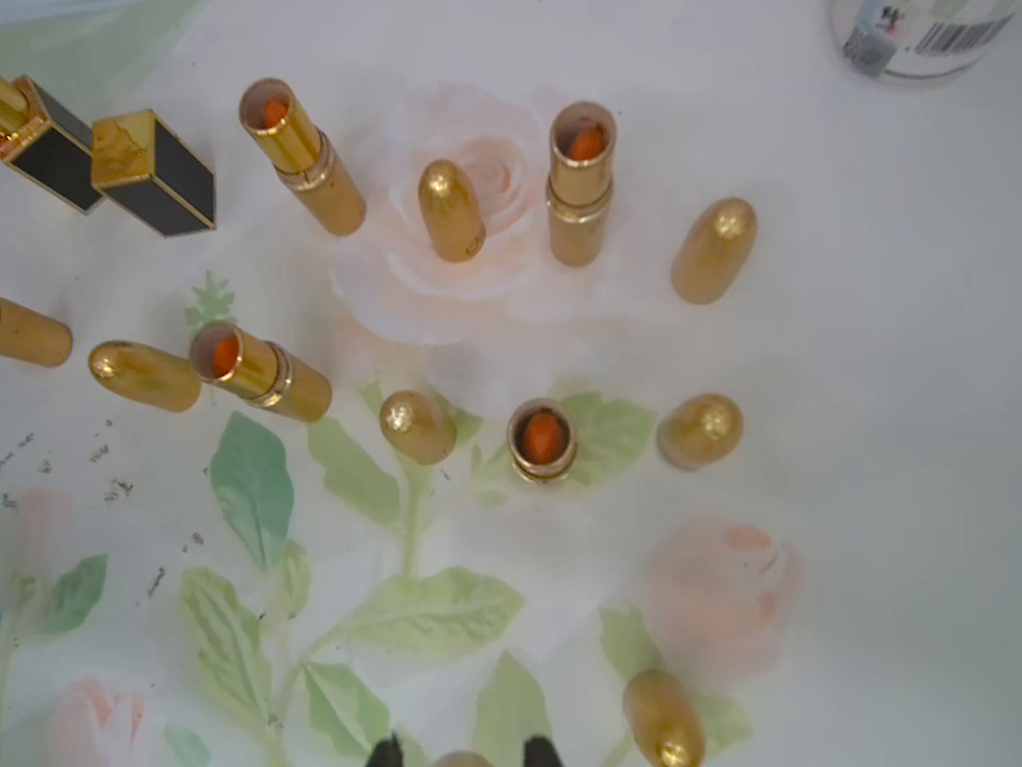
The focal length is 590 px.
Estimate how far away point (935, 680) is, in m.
0.171
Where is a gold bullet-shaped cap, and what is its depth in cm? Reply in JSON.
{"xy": [716, 247], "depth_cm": 16.5}
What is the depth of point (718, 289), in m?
0.185
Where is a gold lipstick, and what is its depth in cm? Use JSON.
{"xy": [43, 142], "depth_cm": 20.7}
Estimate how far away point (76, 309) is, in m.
0.237
